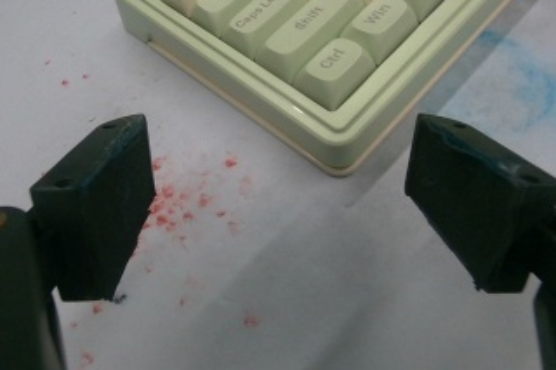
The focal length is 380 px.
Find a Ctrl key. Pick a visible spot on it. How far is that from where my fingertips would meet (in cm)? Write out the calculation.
Where the fingertips would meet: at (277, 147), depth ≈ 10.8 cm
Ctrl key: at (341, 66), depth ≈ 11.9 cm
Ahead = object depth - fingertip depth = 11.9 - 10.8 = 1.1 cm
Right of the fingertips ≈ 2.1 cm
Down from the fingertips ≈ -2.6 cm
Straight-line distance = sqrt(ahead^2 + right^2 + down^2) = sqrt(1.1^2 + 2.1^2 + (-2.6)^2) = 3.5 cm
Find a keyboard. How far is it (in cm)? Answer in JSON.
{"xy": [320, 37], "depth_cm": 12.9}
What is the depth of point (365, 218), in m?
0.124
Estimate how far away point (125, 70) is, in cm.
18.7
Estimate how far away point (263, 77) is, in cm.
13.2
